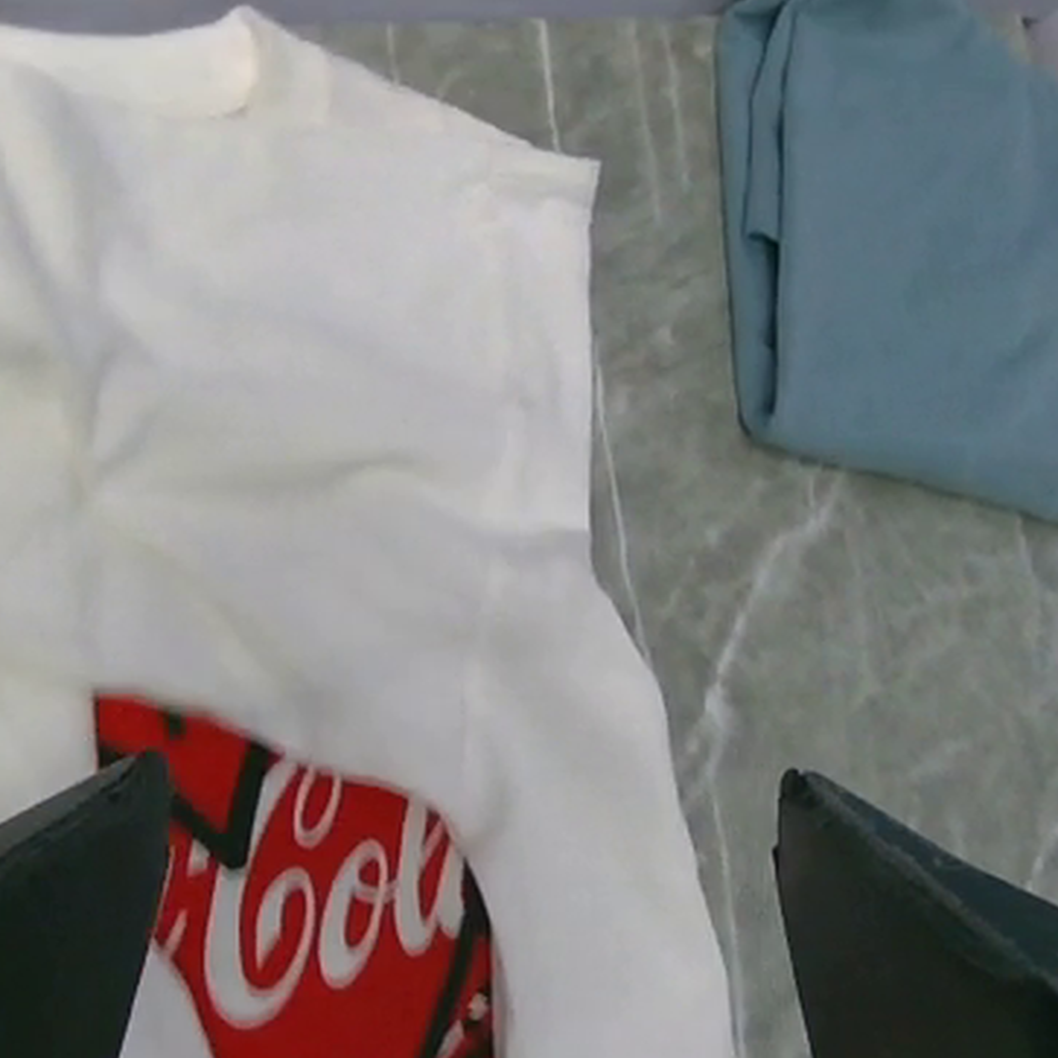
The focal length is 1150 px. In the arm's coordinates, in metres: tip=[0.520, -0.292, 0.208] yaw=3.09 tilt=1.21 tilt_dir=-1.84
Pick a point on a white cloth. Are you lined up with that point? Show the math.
White cloth: at (36, 371)
Where the gripper would land if lowered vertically: (153, 880)
Error right in the picture ~ -0.047 m
Error up in the picture ~ 0.139 m
Picture right, in the arm's axes = (cos(yaw), sin(yaw)) = (cos(3.09), sin(3.09)) = (-0.999, 0.052)
Picture up, in the arm's axes = (-sin(yaw), cos(yaw)) = (-0.052, -0.999)
Move = error right * picture right + error up * picture up = -0.047 * (-0.999, 0.052) + 0.139 * (-0.052, -0.999) = (0.040, -0.141) m
Target = tip + move = (0.520, -0.292) + (0.040, -0.141) = (0.560, -0.433) m
Distance to move = sqrt(0.040**2 + (-0.141)**2) = 0.147 m
Lined up (within 0.02 m)? 0.147 >= 0.02, so no
